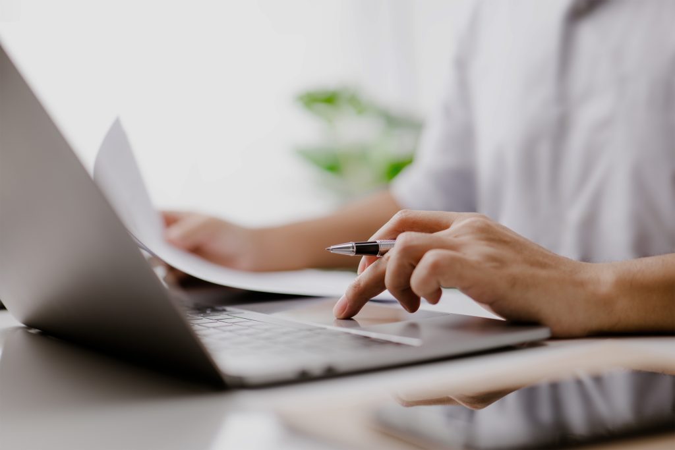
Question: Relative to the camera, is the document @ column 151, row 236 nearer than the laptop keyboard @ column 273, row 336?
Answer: no

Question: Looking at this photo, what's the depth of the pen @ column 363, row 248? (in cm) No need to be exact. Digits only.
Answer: 54

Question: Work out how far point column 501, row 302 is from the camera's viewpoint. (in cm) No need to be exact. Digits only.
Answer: 50

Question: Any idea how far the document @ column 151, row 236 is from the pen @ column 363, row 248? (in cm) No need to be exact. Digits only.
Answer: 20

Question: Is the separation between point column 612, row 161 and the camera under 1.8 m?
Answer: yes

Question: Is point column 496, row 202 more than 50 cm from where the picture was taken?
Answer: yes

